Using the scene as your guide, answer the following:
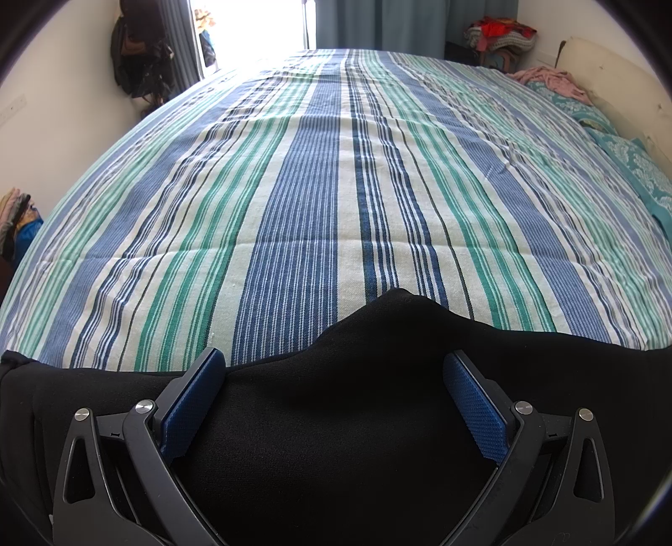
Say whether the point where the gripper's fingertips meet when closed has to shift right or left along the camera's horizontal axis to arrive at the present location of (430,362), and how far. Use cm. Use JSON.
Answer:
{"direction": "right", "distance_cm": 4.5}

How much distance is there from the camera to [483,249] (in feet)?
0.514

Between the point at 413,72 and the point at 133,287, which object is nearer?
the point at 133,287

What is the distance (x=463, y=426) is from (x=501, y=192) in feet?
0.707

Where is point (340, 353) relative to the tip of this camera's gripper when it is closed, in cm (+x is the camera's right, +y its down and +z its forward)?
(0.4, -0.4, -2.6)

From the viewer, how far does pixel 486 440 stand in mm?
63

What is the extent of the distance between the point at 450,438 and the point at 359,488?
1.70 inches

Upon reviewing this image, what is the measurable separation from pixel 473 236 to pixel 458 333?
8.9 cm

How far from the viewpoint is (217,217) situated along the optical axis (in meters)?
0.181

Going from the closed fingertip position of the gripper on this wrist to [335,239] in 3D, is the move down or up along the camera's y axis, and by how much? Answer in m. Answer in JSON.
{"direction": "up", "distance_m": 0.060}

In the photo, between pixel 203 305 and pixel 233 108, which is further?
pixel 233 108

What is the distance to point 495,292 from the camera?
0.446 feet

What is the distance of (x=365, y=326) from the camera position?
11.0 centimetres

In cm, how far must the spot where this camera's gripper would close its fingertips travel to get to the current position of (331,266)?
4.5

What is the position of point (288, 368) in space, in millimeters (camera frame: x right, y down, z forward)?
(-18, 39, 105)

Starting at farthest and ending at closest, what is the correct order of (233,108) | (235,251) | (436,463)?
(233,108) > (235,251) > (436,463)

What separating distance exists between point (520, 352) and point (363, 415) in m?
0.085

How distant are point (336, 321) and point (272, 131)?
26.6 cm

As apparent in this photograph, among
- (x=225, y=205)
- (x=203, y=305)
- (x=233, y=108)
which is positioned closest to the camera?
(x=203, y=305)

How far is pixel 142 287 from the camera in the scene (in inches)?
5.68

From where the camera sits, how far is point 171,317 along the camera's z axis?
12.9 centimetres

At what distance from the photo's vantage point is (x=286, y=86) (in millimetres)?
437

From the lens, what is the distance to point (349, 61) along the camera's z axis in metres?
0.667

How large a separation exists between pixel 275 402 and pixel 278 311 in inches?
1.92

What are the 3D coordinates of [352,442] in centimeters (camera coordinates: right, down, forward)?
(0.8, 6.5, 8.8)

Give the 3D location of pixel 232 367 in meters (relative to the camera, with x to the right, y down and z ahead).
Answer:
(-0.048, 0.043, 0.113)

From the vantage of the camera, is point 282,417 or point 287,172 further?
point 287,172
